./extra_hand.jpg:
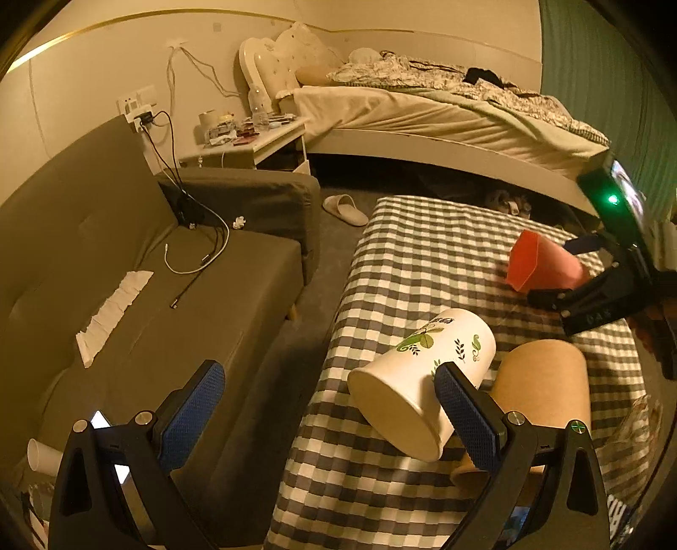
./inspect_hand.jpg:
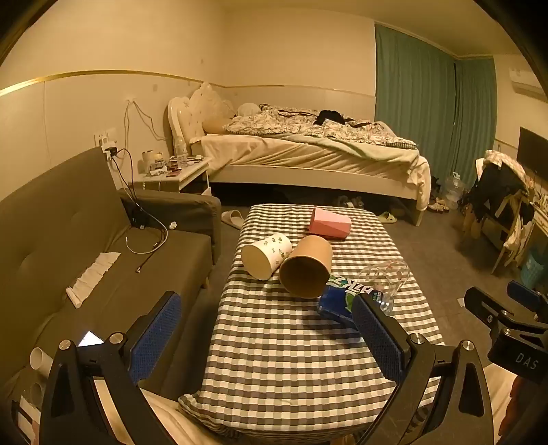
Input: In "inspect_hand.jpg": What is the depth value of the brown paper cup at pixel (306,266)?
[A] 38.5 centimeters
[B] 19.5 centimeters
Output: [A]
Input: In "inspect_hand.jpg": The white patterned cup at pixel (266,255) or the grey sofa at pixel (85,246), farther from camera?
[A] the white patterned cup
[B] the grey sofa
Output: [B]
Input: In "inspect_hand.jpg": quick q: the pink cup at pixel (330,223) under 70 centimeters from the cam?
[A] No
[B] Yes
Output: [B]
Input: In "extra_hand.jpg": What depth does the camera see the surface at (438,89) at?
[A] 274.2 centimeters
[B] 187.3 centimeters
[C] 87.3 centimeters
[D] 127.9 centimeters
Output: [C]
